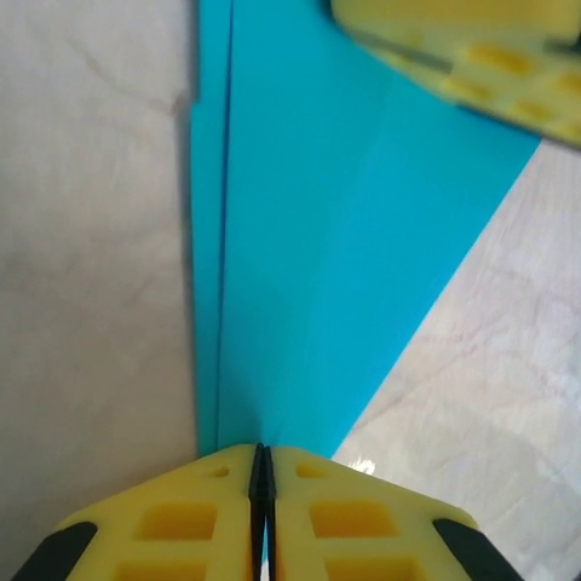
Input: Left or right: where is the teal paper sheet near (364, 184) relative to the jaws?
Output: Right, that's it.
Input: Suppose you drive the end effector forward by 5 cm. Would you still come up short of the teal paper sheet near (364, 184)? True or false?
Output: false
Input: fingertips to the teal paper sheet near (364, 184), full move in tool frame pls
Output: It's 2.0 cm right, 5.1 cm up and 2.3 cm forward.
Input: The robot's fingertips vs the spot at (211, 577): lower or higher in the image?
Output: The robot's fingertips are higher in the image.
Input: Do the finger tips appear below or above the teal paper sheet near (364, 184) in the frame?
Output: In the frame, the finger tips are below the teal paper sheet near (364, 184).
